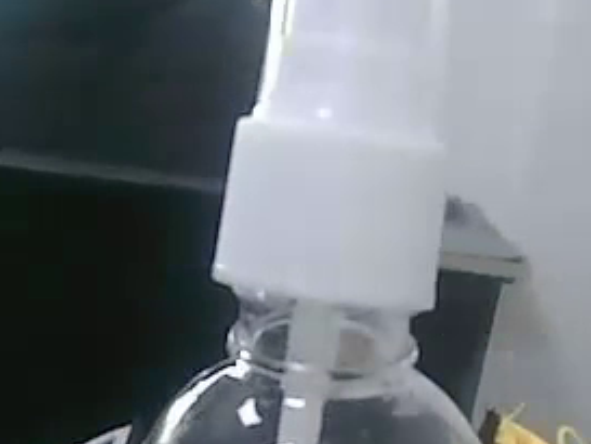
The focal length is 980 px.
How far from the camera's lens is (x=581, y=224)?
1.42 metres

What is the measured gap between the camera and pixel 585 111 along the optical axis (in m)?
1.41

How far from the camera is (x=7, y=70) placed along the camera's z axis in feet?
2.32

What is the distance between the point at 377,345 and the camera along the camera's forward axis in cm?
11.4

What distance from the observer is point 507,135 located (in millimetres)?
1546

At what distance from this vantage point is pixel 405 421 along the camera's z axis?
0.376ft

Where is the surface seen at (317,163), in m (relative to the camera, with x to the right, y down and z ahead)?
(0.002, -0.006, 0.110)

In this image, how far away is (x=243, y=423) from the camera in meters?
0.12

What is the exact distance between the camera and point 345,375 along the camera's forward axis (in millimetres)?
114

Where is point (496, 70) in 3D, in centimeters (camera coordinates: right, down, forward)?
(31.0, -23.2, 154.3)

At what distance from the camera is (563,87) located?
144.5cm
